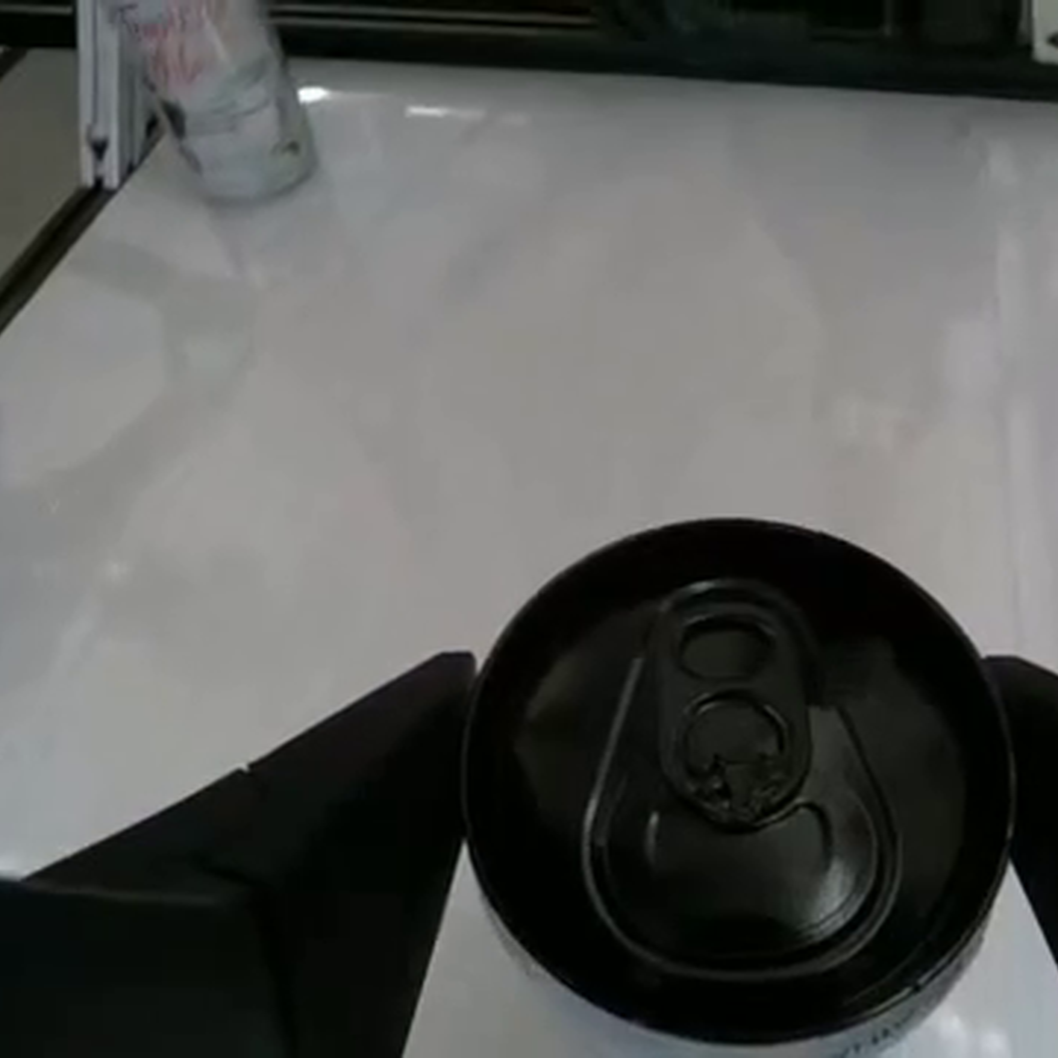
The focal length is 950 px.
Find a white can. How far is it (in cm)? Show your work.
Pixel: (204, 42)
Opposite edges: (161, 113), (279, 53)
Size in pixels = sqrt((279 - 161)**2 + (113 - 53)**2) = 132 px
Actual size ~ 5.4 cm
Distance from the camera = focal length * actual size / size in pixels = 950 * 5.4 / 132 = 38.9 cm
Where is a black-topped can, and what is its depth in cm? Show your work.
Pixel: (739, 747)
Opposite edges: (464, 759), (1009, 807)
Size in pixels = sqrt((1009 - 464)**2 + (807 - 759)**2) = 547 px
Actual size ~ 5.2 cm
Distance from the camera = focal length * actual size / size in pixels = 950 * 5.2 / 547 = 9.0 cm
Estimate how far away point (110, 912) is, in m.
0.047
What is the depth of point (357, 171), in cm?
40.3
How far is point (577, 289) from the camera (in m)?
0.354
